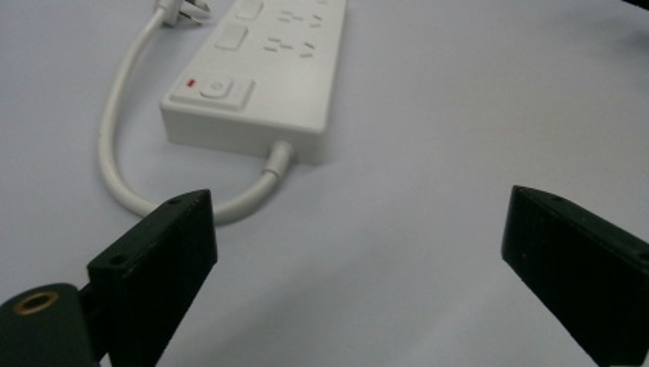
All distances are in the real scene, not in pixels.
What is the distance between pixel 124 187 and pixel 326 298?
0.348ft

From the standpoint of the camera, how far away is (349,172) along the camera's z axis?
0.610ft

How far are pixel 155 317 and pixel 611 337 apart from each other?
0.093 metres

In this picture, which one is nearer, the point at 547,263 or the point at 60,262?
the point at 547,263

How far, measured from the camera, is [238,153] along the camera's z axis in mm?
184

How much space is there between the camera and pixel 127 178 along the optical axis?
0.541 ft

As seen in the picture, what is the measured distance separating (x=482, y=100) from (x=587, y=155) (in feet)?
0.254

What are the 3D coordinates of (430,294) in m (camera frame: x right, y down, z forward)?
(0.046, 0.048, 0.145)

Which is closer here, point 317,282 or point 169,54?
point 317,282

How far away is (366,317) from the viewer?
135 mm

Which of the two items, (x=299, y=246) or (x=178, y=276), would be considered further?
(x=299, y=246)

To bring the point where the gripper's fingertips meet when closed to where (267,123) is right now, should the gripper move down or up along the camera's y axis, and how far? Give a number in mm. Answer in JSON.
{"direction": "up", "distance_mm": 38}

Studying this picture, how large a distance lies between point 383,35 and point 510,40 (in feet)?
0.441

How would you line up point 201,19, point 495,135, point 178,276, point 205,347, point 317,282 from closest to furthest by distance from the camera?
point 178,276
point 205,347
point 317,282
point 495,135
point 201,19

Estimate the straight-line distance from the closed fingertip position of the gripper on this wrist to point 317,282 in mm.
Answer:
47

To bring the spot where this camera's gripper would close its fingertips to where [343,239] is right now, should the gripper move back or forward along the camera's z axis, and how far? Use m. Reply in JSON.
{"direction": "forward", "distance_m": 0.044}

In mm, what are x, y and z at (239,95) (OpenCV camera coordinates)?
(-45, -47, 176)

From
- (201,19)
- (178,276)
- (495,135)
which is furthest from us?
(201,19)

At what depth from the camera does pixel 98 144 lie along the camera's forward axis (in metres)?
0.166

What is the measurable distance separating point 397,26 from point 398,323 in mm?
276

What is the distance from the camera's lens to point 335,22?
25.1 centimetres

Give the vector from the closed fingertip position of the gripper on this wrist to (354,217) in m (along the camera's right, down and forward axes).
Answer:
(0.005, 0.010, 0.052)

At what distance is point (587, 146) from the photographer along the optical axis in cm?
22.8

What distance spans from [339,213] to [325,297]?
44mm

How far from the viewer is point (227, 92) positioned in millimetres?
176

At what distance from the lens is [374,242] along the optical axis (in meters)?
0.158

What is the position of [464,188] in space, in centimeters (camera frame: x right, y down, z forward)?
(7.9, 0.3, 18.8)
